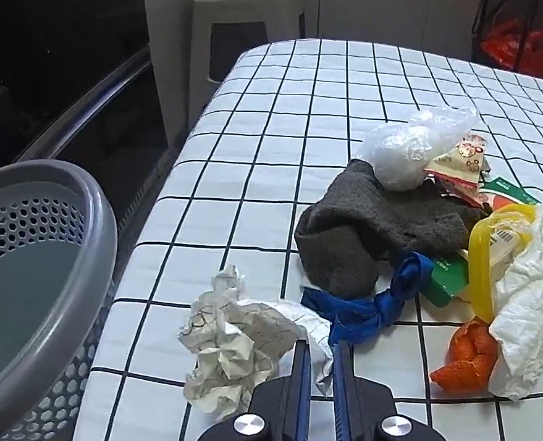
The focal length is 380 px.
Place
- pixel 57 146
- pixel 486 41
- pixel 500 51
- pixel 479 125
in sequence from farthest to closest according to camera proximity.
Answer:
pixel 486 41 > pixel 500 51 > pixel 57 146 > pixel 479 125

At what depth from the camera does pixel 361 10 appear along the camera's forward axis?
1078 mm

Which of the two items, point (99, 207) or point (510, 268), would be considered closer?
point (510, 268)

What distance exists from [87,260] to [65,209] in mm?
138

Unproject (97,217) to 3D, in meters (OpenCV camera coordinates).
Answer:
(-0.119, -0.004, 0.239)

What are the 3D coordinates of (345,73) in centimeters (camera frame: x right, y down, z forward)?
(8.9, -19.0, 45.5)

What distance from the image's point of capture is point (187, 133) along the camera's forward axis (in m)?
1.11

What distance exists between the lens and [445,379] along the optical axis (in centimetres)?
14.9

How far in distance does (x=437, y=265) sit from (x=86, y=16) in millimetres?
672

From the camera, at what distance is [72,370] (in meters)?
0.19

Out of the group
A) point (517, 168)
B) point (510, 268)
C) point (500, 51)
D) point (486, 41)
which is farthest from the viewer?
point (486, 41)

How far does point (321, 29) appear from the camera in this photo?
1150 millimetres

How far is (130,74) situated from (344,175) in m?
0.67

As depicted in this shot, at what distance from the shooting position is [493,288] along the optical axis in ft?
0.50

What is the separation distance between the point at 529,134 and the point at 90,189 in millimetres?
438

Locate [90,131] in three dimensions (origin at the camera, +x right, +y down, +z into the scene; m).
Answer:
(-0.338, -0.169, 0.635)

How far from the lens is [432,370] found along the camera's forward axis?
0.17 metres

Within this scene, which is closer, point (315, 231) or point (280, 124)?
point (315, 231)

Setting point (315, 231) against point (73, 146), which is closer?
point (315, 231)

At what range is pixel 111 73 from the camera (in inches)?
26.18

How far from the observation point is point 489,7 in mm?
935

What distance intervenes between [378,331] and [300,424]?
0.370 ft

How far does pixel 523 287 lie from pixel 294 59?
1.458ft
